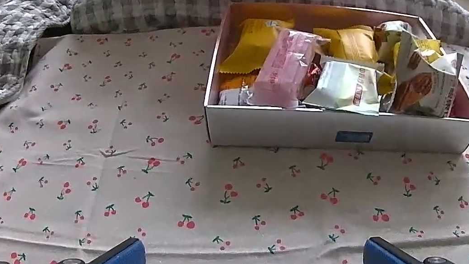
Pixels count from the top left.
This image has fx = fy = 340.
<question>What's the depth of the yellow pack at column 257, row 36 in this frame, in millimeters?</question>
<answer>approximately 322 millimeters</answer>
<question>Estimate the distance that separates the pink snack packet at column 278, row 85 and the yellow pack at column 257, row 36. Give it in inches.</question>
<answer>approximately 3.5 inches</answer>
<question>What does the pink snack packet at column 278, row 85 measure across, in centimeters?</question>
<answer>approximately 3.7 centimeters</answer>
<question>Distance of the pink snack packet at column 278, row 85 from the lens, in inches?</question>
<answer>approximately 10.3 inches</answer>
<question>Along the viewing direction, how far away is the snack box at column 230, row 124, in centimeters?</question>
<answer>approximately 27.5 centimeters</answer>
